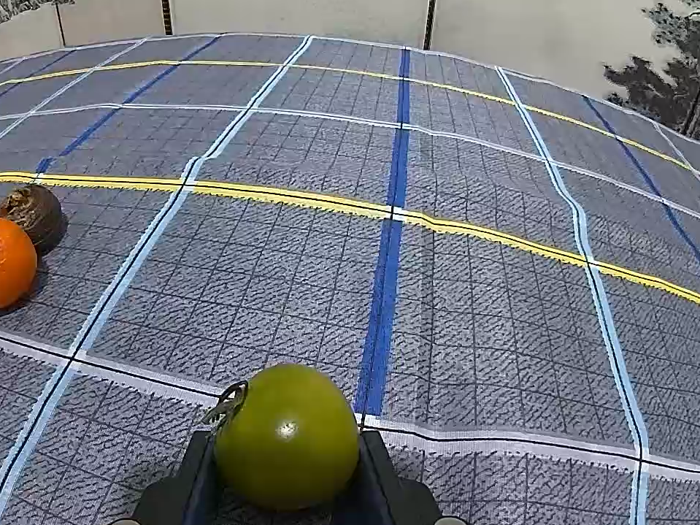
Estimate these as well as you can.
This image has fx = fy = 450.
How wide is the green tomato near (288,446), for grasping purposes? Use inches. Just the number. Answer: 1.3
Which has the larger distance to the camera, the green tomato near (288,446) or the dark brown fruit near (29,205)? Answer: dark brown fruit
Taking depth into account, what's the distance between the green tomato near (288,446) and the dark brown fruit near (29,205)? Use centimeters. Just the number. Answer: 16.4
